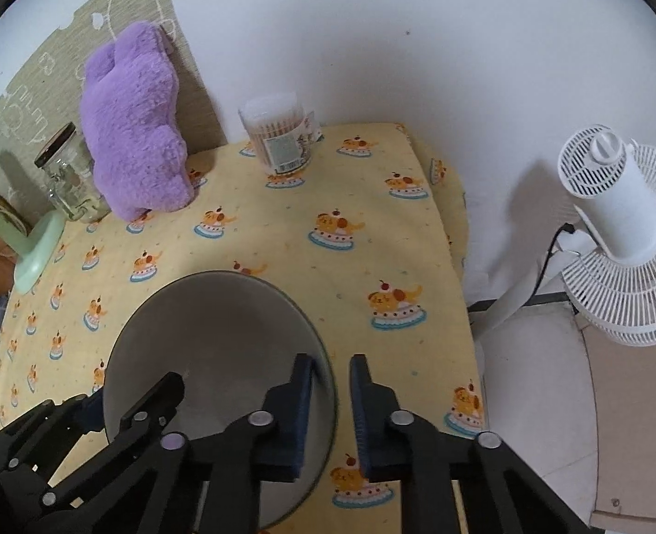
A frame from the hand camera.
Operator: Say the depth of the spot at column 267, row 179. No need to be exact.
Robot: 269 millimeters
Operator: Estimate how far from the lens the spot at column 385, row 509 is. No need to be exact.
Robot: 120 millimeters
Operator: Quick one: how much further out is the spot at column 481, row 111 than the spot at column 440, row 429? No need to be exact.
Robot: 144 millimeters
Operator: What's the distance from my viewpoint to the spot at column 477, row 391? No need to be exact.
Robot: 155 millimeters
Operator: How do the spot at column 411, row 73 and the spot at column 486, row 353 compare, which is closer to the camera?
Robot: The spot at column 411, row 73
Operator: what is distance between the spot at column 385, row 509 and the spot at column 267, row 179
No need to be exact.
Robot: 287 millimeters
